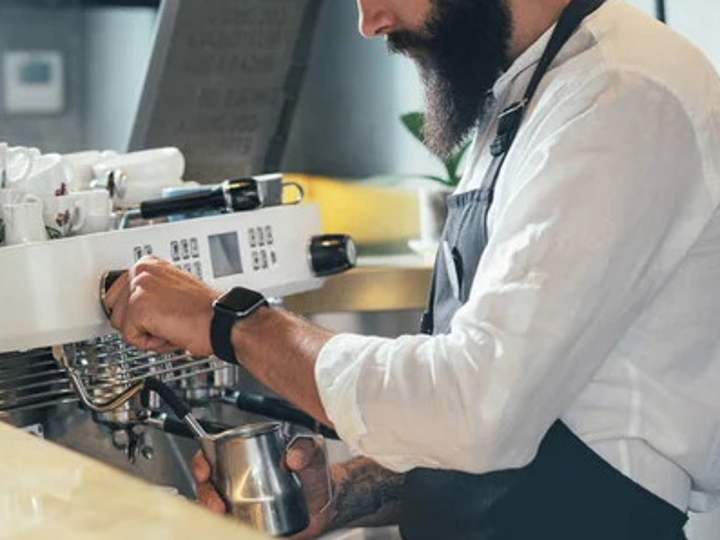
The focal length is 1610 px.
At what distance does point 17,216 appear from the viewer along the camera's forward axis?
1.69 m

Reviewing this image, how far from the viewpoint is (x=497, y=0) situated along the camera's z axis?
180 centimetres

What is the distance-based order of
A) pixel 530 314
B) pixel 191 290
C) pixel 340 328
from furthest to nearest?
pixel 340 328, pixel 191 290, pixel 530 314

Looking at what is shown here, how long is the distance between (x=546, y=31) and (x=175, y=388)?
24.6 inches

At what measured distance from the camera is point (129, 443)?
71.6 inches

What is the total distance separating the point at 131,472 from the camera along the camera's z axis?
1886mm

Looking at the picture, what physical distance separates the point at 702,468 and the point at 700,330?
15cm

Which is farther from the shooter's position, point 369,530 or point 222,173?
point 222,173

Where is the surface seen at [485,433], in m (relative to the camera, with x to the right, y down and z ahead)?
(0.12, 0.15, 1.51)

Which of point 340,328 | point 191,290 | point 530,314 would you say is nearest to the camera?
point 530,314

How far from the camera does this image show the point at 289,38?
323cm

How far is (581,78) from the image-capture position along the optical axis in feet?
5.28

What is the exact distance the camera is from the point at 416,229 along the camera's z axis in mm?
3586

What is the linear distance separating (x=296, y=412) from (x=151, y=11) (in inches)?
99.1

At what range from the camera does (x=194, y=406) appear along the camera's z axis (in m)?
1.99

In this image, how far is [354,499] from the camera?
201cm

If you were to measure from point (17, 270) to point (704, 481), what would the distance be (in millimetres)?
748

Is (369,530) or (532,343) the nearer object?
(532,343)

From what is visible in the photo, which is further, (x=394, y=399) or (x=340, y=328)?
(x=340, y=328)

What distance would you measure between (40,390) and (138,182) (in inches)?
13.9

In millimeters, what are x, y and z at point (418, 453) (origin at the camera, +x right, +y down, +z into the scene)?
(57, 180, 1573)

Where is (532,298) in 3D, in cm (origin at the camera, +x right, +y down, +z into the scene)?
(16, 3, 149)

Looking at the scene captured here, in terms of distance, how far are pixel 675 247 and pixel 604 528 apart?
30 cm
